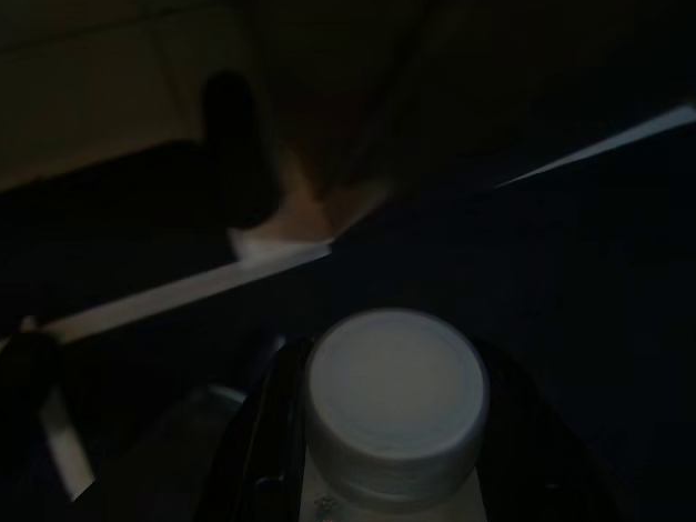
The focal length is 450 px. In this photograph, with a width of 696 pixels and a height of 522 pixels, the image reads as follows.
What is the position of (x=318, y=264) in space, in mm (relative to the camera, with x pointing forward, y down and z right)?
(554, 5, -37)

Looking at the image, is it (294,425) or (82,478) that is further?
(82,478)

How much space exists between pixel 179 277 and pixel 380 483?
1.645ft

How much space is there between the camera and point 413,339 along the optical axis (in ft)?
0.283

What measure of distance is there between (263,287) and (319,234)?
9.2 centimetres

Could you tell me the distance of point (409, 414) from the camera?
7.5 cm

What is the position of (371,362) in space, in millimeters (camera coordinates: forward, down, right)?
(83, 19, 4)

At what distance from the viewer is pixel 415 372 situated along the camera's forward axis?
0.081 metres

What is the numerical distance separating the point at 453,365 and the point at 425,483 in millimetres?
20

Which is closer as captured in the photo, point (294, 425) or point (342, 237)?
point (294, 425)

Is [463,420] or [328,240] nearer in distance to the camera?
[463,420]

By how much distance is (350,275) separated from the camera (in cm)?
55.9

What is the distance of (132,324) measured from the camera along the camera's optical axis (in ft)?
1.702

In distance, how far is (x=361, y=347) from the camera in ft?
0.280

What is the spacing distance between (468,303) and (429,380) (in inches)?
20.60

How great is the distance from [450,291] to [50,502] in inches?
20.32

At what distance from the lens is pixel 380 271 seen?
56.5cm

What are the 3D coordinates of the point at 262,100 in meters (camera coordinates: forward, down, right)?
(0.544, -0.194, -0.104)

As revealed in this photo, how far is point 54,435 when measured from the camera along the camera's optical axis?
1.639 ft

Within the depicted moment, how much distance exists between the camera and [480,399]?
0.077 metres

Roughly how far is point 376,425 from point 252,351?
1.596ft
